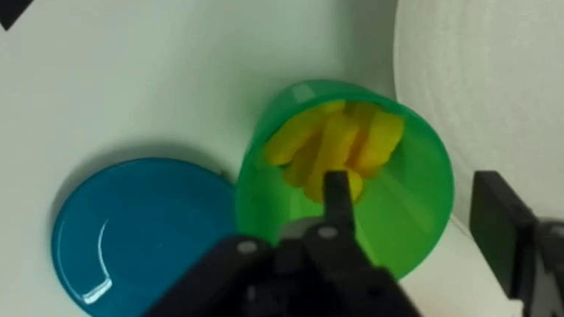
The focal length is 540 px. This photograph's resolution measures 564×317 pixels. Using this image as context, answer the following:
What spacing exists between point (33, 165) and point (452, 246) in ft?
0.697

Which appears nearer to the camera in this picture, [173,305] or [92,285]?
[173,305]

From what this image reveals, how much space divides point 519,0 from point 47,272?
0.259 m

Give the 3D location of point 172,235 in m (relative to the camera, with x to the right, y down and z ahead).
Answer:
(-0.053, 0.037, 0.267)

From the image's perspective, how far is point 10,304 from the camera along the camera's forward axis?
0.281 m

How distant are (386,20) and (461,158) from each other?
0.243 feet

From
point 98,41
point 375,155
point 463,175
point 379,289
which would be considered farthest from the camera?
point 463,175

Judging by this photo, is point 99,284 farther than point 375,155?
Yes

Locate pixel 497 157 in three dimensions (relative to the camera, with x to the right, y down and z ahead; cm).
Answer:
(10.6, 0.0, 26.3)

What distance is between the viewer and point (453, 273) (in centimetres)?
29.7

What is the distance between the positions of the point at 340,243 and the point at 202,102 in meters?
0.145

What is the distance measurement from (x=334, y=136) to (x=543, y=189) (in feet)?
0.415

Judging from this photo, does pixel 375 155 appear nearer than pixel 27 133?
Yes

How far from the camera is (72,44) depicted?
0.236 metres

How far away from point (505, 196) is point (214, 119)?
5.74 inches

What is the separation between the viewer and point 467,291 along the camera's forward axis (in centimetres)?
30.2

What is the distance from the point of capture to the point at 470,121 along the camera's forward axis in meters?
0.253

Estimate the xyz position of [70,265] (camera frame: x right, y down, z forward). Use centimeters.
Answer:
(-10.0, 5.1, 26.7)

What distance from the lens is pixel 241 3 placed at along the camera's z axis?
0.236m

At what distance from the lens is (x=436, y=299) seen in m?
0.303

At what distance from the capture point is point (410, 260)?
0.201m

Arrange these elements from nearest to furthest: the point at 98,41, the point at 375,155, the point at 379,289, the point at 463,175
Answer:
the point at 379,289 → the point at 375,155 → the point at 98,41 → the point at 463,175

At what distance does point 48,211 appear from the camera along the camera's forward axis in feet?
0.866
